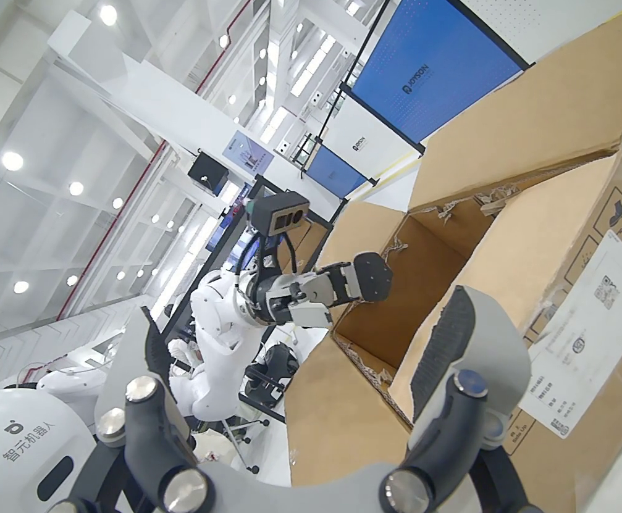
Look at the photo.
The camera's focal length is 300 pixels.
Which lies at a shorter distance from the camera: pixel <389, 325> or pixel <131, 336>?

pixel <131, 336>

Pixel <248, 328> vs pixel <285, 495>: is the first one nearer the camera? Write 1 for yes and 0 for no.

0

From where this photo was taken, how far away is pixel <353, 309> in cm? No need to be exact. Number only.

47

If you measured from the camera, would pixel <45, 420> or pixel <341, 458> be closer?

pixel <341, 458>

